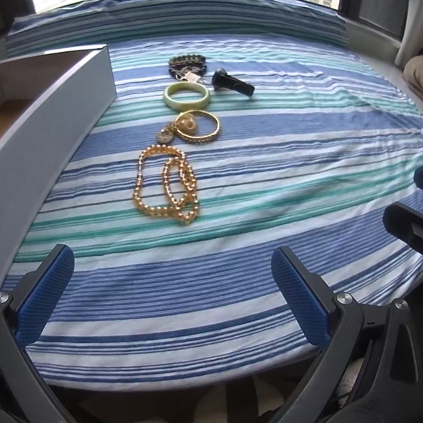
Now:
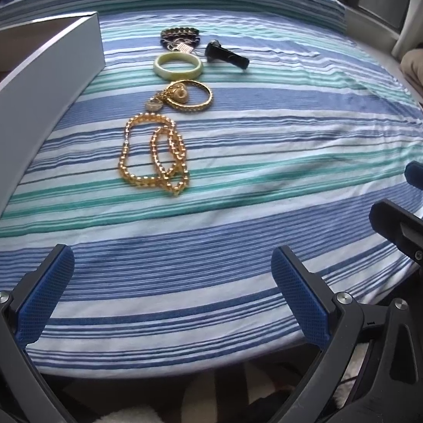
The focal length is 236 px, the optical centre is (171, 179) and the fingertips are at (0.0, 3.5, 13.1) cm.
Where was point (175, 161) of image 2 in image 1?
[186, 191]
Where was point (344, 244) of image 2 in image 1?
[347, 263]
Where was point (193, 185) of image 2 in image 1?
[203, 214]
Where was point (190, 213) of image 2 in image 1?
[201, 240]
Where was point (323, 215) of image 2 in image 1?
[327, 236]
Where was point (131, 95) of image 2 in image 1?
[143, 126]
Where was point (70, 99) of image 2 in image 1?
[85, 131]
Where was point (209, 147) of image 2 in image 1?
[217, 177]
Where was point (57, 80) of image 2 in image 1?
[72, 113]
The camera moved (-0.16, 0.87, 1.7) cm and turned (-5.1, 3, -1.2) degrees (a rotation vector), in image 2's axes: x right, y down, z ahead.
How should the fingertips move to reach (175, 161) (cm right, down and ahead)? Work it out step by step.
Same point in image 1: (186, 191)
Lens distortion: small
Without the rotation = (186, 191) rotated by (5.1, -3, 1.2) degrees = (174, 170)
Disparity in y = 170 - 161 = 9 px, too small to triangulate
Depth ≈ 23.1 cm
Right of the camera = (x - centre x) × depth / focal length = (175 - 171) × 23.1 / 236 = 0.4 cm
Down from the camera = (y - centre y) × depth / focal length = (161 - 179) × 23.1 / 236 = -1.8 cm
From the fingertips = (right, down, depth) - fingertips = (0.4, -1.8, 23.1) - (0.0, 3.5, 13.1) = (0.4, -5.3, 10.0) cm
Would the fingertips close on that exact spot? no
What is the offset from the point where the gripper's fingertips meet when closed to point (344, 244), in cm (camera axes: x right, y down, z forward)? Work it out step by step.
Same point in image 1: (347, 263)
Lens distortion: too large to triangulate
Depth ≈ 18.1 cm
Right of the camera ≈ 17.2 cm
Down from the camera ≈ 6.5 cm
From the fingertips = (right, down, depth) - fingertips = (17.2, 6.5, 18.1) - (0.0, 3.5, 13.1) = (17.2, 3.0, 5.0) cm
Would the fingertips close on that exact spot? no
